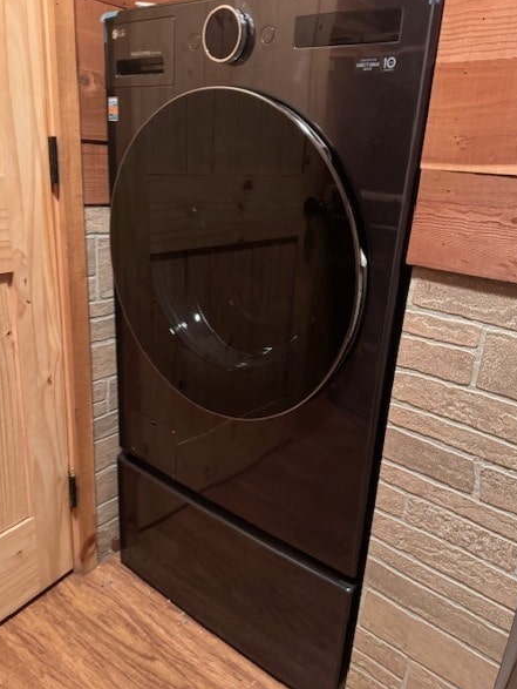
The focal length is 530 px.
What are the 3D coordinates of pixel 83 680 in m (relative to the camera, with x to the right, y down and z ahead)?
(-0.38, 0.73, 1.17)

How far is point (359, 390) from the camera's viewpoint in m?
0.88

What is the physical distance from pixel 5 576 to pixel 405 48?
4.37 feet

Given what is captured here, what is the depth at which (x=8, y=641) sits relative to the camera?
1.24 meters

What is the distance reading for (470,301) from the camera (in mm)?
749

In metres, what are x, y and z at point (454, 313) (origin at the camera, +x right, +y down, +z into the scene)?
(0.28, -0.04, 0.77)

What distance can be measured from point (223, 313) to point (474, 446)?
1.61 feet

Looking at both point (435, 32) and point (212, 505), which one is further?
point (212, 505)

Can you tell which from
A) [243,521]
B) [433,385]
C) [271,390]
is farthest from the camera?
[243,521]

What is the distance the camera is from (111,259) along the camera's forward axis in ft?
3.81

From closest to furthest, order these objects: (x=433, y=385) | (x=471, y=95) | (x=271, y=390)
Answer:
(x=471, y=95) → (x=433, y=385) → (x=271, y=390)

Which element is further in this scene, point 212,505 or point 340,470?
point 212,505

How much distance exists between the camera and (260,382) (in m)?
0.98

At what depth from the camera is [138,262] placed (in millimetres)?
1090

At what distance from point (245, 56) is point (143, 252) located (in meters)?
0.42

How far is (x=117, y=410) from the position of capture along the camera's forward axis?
53.1 inches

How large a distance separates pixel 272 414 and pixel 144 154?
1.79ft

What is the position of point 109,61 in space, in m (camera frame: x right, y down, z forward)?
(-0.29, -0.56, 1.05)

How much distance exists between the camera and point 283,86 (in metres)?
0.81

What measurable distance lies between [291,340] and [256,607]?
0.64 m

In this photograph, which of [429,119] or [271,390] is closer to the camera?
[429,119]

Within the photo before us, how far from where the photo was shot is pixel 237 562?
1162mm

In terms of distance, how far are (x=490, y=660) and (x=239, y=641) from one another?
594 mm
